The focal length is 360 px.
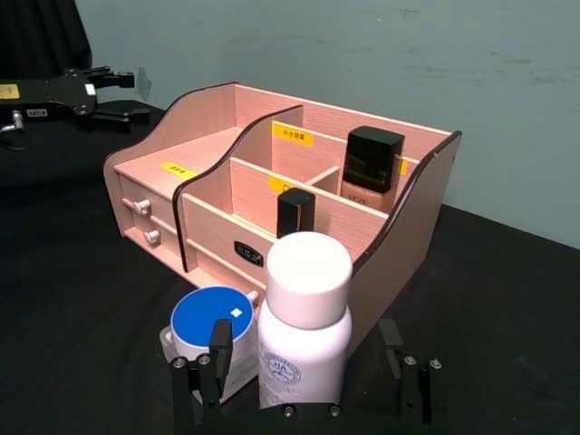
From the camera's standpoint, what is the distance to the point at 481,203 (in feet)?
1.508

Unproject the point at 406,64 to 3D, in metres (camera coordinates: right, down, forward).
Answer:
(0.150, -0.194, 0.449)

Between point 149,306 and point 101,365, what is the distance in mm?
61

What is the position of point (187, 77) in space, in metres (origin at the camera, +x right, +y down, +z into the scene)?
(-0.205, -0.287, 0.725)

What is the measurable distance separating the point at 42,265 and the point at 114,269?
0.074 meters

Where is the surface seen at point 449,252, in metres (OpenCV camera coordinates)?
(0.175, 0.037, 0.383)

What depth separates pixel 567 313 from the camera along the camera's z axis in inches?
12.40

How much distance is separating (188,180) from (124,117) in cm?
15.0

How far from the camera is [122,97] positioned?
2.983ft

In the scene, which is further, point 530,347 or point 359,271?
point 530,347

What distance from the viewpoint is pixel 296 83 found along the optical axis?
1.852ft

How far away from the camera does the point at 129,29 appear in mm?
781

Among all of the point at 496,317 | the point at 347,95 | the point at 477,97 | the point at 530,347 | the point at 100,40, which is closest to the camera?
the point at 530,347

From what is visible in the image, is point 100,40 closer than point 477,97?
No

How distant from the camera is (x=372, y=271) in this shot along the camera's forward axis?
23.9cm

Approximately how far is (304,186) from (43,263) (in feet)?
0.909

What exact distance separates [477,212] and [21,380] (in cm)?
50.4

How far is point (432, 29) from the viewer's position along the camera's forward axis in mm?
414

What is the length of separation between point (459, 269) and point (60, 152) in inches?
24.36

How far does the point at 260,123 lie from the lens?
34.6cm

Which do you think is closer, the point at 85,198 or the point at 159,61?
the point at 85,198

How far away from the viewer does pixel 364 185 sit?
278 mm

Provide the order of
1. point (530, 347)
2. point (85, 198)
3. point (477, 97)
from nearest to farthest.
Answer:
point (530, 347) → point (477, 97) → point (85, 198)
